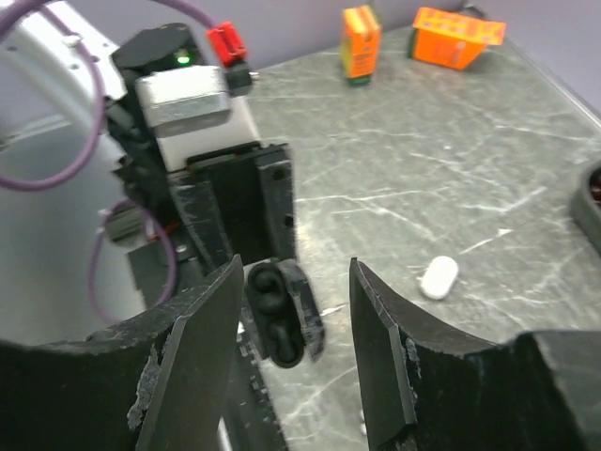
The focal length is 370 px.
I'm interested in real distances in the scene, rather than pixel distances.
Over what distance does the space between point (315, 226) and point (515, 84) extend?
1.683 ft

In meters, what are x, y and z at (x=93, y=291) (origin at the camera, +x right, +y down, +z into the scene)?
(-0.307, 0.098, 0.526)

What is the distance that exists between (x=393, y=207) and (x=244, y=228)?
397mm

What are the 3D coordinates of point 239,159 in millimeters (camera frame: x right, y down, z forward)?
(-41, -39, 226)

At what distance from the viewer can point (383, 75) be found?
0.743m

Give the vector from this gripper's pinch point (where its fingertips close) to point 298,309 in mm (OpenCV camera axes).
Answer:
(0, 32, 67)

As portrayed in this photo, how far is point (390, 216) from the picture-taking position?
58.7 centimetres

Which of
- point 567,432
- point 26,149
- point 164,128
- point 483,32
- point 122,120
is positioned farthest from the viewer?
point 483,32

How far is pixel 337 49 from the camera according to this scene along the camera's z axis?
30.85 inches

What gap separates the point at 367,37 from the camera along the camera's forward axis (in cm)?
63.6

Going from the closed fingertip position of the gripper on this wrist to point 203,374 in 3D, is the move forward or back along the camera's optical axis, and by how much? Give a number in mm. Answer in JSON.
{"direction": "back", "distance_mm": 54}

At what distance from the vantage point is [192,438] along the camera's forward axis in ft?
0.291

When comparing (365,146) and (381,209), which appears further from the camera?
(365,146)

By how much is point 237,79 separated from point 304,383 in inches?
15.62

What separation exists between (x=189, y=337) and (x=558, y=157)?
2.428ft

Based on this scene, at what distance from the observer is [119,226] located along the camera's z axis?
1.869 ft

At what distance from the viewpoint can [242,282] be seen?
0.149 meters

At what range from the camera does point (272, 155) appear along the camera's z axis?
0.755ft

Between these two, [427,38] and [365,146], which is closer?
[365,146]

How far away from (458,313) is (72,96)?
541mm

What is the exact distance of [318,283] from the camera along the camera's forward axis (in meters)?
0.534

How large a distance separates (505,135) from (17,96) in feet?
2.841

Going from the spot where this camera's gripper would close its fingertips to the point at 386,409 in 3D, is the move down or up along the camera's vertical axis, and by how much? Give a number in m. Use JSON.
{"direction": "down", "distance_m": 0.020}

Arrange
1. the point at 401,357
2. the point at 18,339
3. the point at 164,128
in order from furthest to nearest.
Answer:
the point at 18,339 → the point at 164,128 → the point at 401,357

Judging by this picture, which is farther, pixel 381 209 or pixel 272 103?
pixel 272 103

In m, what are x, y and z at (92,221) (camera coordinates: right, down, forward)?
(-0.342, -0.004, 0.583)

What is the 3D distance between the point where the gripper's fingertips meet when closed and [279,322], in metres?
0.090
